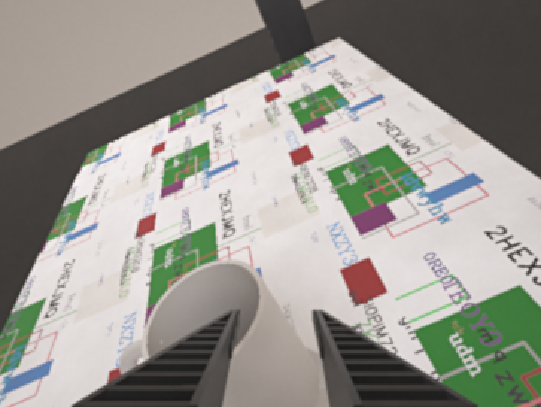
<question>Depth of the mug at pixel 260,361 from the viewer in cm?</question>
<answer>The mug at pixel 260,361 appears at a camera distance of 21.3 centimetres.</answer>
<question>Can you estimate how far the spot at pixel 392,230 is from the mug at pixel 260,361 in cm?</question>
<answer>The distance of the mug at pixel 260,361 from the spot at pixel 392,230 is about 17.5 centimetres.</answer>
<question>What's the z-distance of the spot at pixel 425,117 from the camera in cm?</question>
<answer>The distance from the camera to the spot at pixel 425,117 is 43.8 centimetres.</answer>
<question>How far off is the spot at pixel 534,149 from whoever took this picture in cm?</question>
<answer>Relative to the camera, the spot at pixel 534,149 sits at a depth of 146.7 centimetres.</answer>
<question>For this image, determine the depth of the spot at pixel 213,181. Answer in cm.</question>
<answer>From the viewpoint of this photo, the spot at pixel 213,181 is 51.7 centimetres away.</answer>
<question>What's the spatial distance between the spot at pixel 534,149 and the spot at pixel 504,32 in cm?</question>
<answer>The straight-line distance between the spot at pixel 534,149 and the spot at pixel 504,32 is 113.8 centimetres.</answer>
